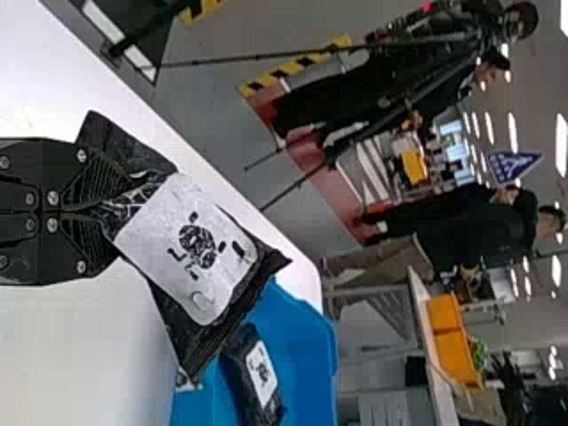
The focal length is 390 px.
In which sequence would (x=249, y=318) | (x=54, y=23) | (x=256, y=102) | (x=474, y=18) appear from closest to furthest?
1. (x=54, y=23)
2. (x=249, y=318)
3. (x=474, y=18)
4. (x=256, y=102)

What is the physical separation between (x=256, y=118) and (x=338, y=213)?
1619 millimetres

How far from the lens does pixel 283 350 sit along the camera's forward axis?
2.105 feet

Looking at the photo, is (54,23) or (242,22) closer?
(54,23)

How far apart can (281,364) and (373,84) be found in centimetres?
249.7

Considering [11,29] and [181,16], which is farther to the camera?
[181,16]

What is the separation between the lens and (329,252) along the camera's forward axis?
3.551 meters

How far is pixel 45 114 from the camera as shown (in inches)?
13.82

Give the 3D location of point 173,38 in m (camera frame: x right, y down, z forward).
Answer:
(-0.634, -1.000, 2.131)

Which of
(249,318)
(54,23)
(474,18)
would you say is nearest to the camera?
(54,23)

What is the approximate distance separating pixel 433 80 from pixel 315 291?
1.022 metres

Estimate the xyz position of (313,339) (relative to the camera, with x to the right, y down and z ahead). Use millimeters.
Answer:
(48, 215, 658)

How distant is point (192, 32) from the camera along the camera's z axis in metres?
2.326

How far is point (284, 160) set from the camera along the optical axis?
310.9cm

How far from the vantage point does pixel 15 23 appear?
34.6cm

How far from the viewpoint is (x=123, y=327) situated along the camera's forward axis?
0.366m

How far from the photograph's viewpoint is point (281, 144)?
316.0cm

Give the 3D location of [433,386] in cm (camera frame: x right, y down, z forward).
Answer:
(66.4, 77.4, 177.3)

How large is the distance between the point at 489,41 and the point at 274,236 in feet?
3.868

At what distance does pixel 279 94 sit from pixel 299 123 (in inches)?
16.76

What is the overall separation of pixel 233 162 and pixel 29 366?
2150 millimetres

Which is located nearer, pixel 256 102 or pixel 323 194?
pixel 256 102

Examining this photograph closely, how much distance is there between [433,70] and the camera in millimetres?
1486
